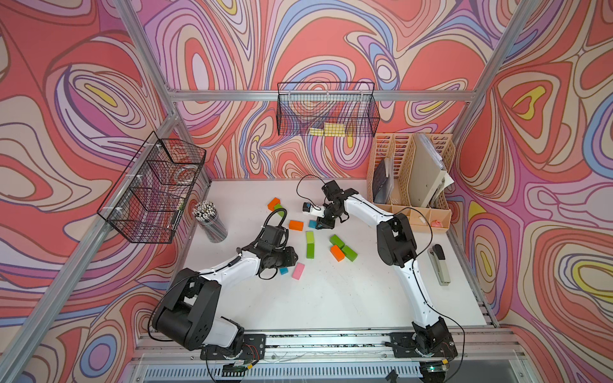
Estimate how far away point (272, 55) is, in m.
0.830
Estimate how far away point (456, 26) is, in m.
0.769
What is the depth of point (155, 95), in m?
0.861
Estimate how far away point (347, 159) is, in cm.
118.9
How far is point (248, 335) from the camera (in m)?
0.762
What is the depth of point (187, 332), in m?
0.425
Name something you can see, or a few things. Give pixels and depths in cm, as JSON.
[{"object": "green block", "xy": [310, 248], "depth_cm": 97.3}, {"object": "green block", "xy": [335, 239], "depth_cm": 98.8}, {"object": "dark tablet in organizer", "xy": [382, 188], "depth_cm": 106.3}, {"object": "pink block", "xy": [298, 268], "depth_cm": 92.1}, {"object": "aluminium front rail", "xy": [484, 345], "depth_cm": 77.2}, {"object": "green block", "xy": [351, 254], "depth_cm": 94.0}]
